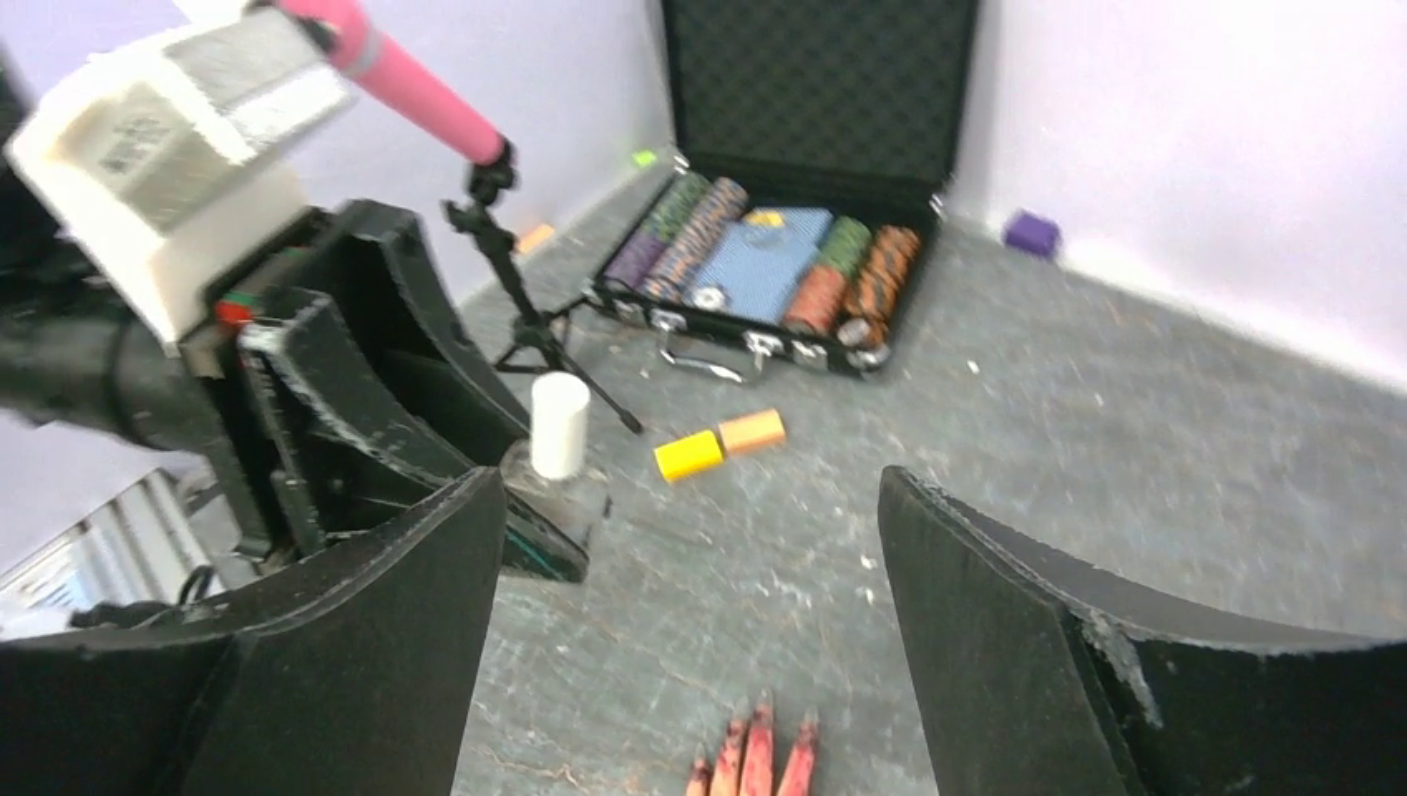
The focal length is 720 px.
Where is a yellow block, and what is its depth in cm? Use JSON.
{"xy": [691, 455], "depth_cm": 58.2}
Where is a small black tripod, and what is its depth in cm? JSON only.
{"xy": [490, 178], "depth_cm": 52.4}
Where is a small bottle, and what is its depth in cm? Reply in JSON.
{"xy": [550, 476], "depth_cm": 21.7}
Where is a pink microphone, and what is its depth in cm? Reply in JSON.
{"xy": [369, 57], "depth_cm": 39.5}
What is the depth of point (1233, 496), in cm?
49.6
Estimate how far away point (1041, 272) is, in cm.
65.6
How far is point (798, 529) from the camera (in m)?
0.539
